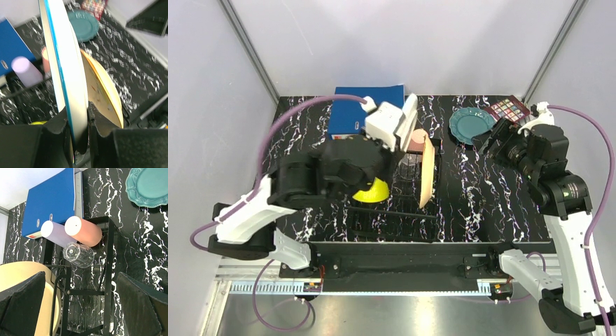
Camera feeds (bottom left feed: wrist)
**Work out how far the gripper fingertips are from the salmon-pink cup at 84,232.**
11.9 inches in a straight line.

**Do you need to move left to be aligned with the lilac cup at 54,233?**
Yep

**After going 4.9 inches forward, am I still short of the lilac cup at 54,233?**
Yep

